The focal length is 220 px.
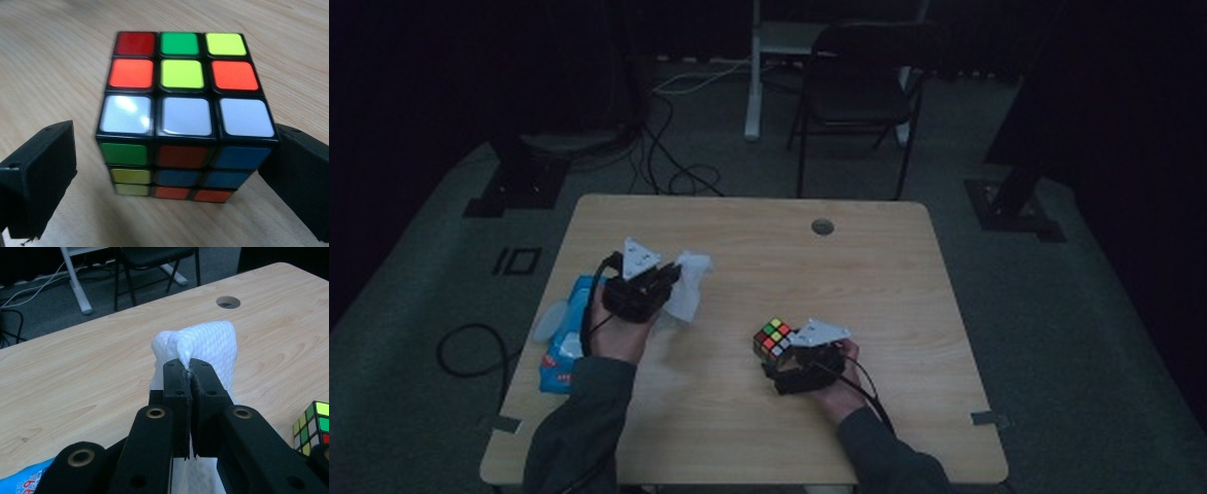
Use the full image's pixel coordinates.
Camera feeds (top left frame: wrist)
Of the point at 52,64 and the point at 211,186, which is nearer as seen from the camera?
the point at 211,186

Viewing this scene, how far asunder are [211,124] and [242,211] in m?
0.063

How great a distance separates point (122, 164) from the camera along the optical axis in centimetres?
7.9

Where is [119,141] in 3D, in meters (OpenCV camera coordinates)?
(-0.014, 0.005, 0.067)

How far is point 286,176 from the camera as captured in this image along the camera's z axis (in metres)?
0.082

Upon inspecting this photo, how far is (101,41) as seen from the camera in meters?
0.183

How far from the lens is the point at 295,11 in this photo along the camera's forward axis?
0.724 feet

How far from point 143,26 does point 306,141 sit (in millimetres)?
166

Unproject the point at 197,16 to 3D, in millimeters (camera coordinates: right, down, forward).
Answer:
(31, -100, 211)

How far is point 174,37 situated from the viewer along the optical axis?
0.308ft

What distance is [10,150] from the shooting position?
120mm

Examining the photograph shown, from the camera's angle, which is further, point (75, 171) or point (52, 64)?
point (52, 64)

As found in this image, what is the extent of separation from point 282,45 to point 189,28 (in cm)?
7.6

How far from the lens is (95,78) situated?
0.515 ft

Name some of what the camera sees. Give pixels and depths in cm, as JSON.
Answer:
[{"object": "cube", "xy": [184, 118], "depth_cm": 7.0}]

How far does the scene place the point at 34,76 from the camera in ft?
0.510

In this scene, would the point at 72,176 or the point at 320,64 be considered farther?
the point at 320,64

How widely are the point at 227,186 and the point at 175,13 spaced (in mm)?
176
